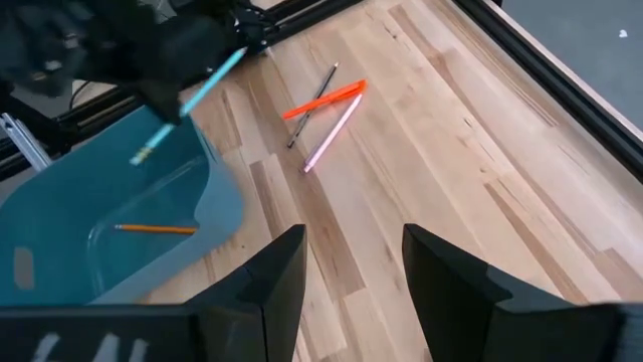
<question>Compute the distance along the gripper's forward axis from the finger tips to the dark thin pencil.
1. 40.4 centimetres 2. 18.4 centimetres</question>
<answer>1</answer>
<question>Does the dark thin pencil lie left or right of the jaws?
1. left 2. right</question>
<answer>1</answer>
